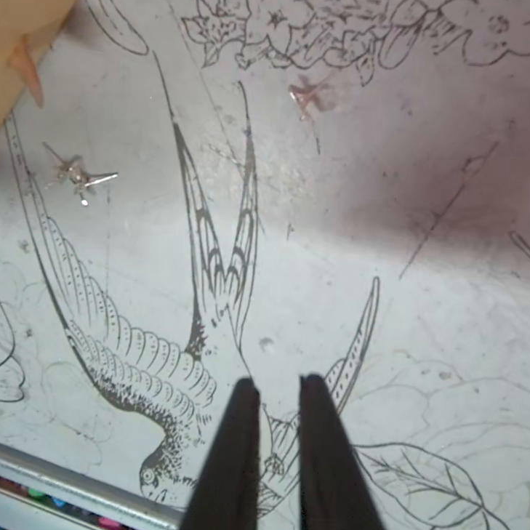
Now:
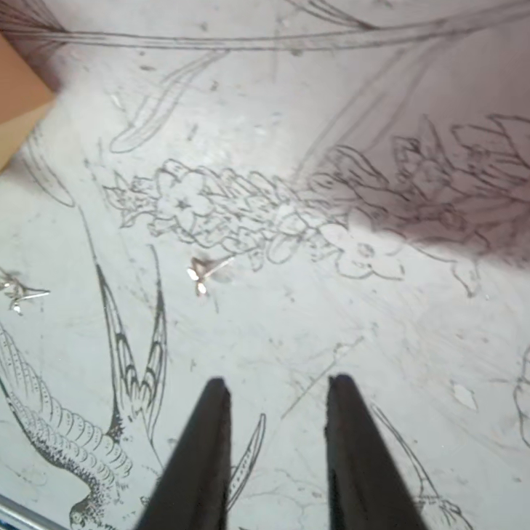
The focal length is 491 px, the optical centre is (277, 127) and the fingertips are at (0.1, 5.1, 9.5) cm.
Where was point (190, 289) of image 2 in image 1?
[287, 127]
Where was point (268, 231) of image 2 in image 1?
[379, 28]
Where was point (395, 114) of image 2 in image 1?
out of view
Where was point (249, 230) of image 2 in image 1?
[357, 33]
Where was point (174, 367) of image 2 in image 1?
[267, 239]
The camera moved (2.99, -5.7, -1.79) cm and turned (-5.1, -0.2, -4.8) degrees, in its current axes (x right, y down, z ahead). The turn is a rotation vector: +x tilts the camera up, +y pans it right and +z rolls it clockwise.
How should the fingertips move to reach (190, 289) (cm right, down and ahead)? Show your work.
Same point in image 1: (287, 127)
Lens distortion: small
Without the rotation = (287, 127) rotated by (5.1, 0.2, 4.8) degrees = (291, 84)
Shift in y = 84 - 289 = -205 px
Pixels from centre = 84 - 127 = -43 px
Depth = (focal length * move down - pixels from centre * move ahead) / shift = (491 * (-5.7) - (-43) * (-1.79)) / (-205) = (-2798.7 - 76.97) / (-205) = -2875.67 / (-205) = 14.0 cm
Right of the camera: about -2.5 cm
Down from the camera: about 4.3 cm
Offset = (right, down, depth) - fingertips = (-2.5, 4.3, 14.0) - (0.1, 5.1, 9.5) = (-2.6, -0.8, 4.5) cm
Between the fingers? no
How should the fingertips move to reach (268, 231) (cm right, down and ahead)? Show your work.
Same point in image 1: (379, 28)
Lens distortion: small
Without the rotation = (379, 28) rotated by (5.1, 0.2, 4.8) degrees = (393, -9)
Shift in y = -9 - 231 = -240 px
Pixels from centre = -9 - 127 = -136 px
Depth = (focal length * move down - pixels from centre * move ahead) / shift = (491 * (-5.7) - (-136) * (-1.79)) / (-240) = (-2798.7 - 243.44) / (-240) = -3042.14 / (-240) = 12.7 cm
Right of the camera: about -0.2 cm
Down from the camera: about 2.5 cm
Offset = (right, down, depth) - fingertips = (-0.2, 2.5, 12.7) - (0.1, 5.1, 9.5) = (-0.3, -2.6, 3.2) cm
Between the fingers? no
